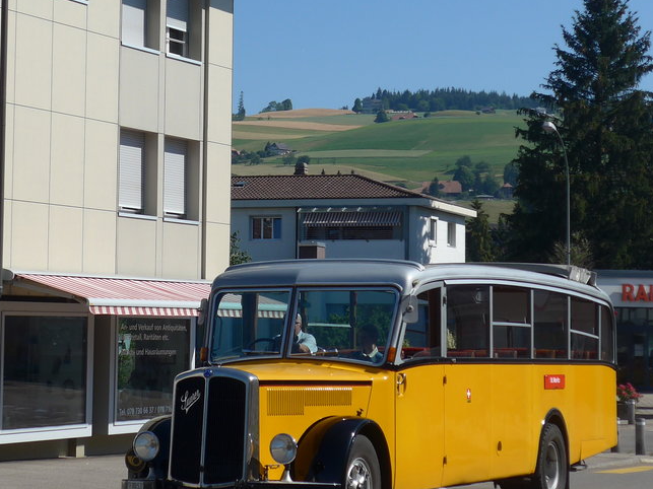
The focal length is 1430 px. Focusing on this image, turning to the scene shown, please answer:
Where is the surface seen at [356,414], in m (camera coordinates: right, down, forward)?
(0.29, 1.61, 13.73)

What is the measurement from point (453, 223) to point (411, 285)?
59.3m

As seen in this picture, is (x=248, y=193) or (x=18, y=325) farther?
(x=248, y=193)

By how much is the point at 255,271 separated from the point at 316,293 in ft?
2.92

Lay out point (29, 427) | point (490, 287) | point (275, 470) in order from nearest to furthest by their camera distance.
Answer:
point (275, 470)
point (490, 287)
point (29, 427)

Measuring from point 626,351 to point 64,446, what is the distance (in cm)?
4357

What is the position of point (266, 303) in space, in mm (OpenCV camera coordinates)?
(-619, 612, 14764)

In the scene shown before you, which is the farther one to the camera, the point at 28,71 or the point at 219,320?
the point at 28,71

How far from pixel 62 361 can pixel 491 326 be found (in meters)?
10.1

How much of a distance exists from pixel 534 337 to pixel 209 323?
444 cm

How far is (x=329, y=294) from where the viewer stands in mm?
14636

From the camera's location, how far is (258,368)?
45.8 ft

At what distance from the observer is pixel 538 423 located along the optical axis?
694 inches

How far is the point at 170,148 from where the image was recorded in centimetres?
2734

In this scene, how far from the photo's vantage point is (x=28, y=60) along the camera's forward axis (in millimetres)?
23210

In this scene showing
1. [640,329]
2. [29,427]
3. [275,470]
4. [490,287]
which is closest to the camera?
[275,470]

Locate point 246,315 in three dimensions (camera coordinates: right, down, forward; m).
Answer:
(-0.83, 0.73, 14.84)

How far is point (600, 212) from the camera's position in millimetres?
68338

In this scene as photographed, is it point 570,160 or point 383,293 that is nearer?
point 383,293

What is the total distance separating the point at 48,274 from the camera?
2326 cm

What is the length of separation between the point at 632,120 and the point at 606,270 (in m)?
10.5

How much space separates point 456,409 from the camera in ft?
50.7

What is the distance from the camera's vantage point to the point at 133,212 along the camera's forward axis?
26282mm
